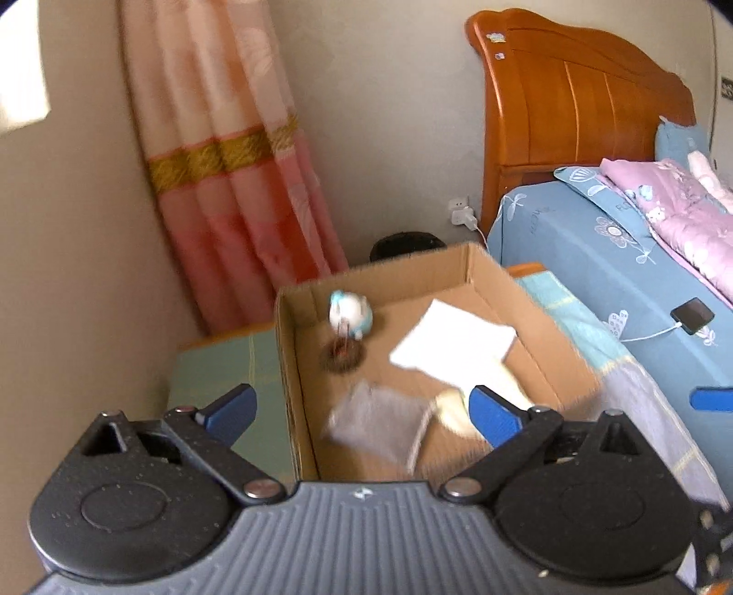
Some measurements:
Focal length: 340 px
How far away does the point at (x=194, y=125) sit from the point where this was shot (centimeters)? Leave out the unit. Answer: 46.9
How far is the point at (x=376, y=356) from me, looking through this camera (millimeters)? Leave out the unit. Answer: 369
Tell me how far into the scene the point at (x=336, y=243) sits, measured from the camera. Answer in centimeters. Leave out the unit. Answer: 90.8
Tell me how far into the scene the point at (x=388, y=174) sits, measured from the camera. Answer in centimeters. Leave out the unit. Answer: 105.1
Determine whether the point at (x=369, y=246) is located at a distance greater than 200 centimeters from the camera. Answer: No
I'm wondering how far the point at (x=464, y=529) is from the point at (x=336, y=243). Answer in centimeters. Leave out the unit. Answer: 89.2
